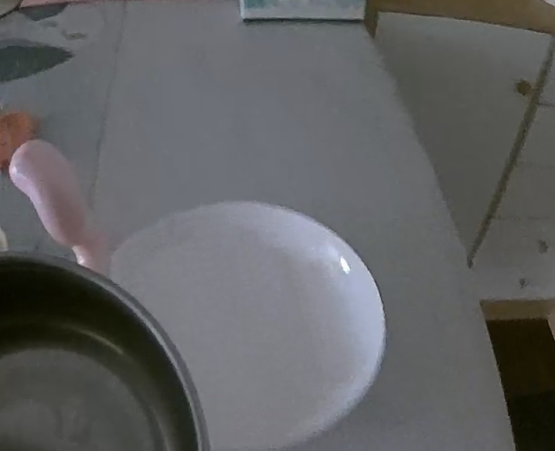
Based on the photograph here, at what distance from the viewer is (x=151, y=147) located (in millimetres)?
546

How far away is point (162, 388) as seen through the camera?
150 mm

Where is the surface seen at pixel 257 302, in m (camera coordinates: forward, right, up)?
(0.423, -0.015, -0.056)

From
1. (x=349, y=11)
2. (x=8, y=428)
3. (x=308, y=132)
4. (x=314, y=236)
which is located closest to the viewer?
(x=8, y=428)

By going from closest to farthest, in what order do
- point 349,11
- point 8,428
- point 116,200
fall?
point 8,428 → point 116,200 → point 349,11

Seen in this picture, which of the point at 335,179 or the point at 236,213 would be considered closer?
the point at 236,213

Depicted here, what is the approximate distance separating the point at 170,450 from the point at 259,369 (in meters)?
0.239

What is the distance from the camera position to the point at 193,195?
500 millimetres

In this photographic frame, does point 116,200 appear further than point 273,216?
Yes

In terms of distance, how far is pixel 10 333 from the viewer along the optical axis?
0.158m

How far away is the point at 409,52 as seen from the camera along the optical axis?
0.801 meters

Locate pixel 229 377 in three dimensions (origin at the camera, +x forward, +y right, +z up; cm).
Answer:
(37.9, -3.2, -10.3)

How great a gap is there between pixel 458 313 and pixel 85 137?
1.271ft

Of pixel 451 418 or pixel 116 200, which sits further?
pixel 116 200

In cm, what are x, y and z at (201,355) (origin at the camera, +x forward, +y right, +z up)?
(39.0, -5.3, -9.0)

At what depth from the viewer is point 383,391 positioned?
37.8cm

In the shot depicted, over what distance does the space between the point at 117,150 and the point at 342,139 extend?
0.217 m

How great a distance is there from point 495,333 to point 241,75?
97.8 centimetres

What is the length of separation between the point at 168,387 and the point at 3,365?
0.184ft

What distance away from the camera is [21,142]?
532mm

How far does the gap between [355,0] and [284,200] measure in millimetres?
361

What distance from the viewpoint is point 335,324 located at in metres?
0.397

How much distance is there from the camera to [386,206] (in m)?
0.502
